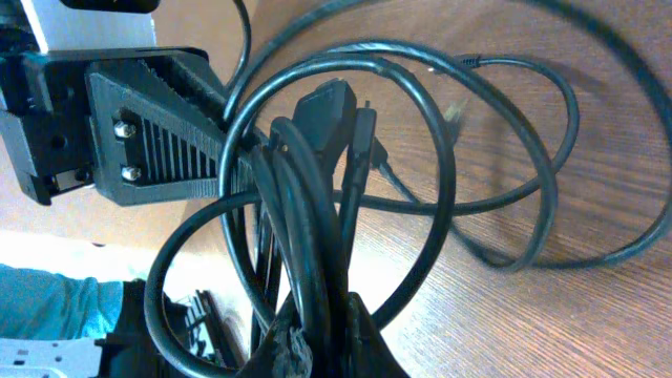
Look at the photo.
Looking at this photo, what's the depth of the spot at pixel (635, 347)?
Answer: 16.0 cm.
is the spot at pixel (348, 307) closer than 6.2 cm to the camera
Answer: No.
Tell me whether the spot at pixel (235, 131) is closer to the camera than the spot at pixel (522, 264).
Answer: Yes.
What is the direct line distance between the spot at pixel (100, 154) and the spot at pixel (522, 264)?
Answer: 23.6 cm.
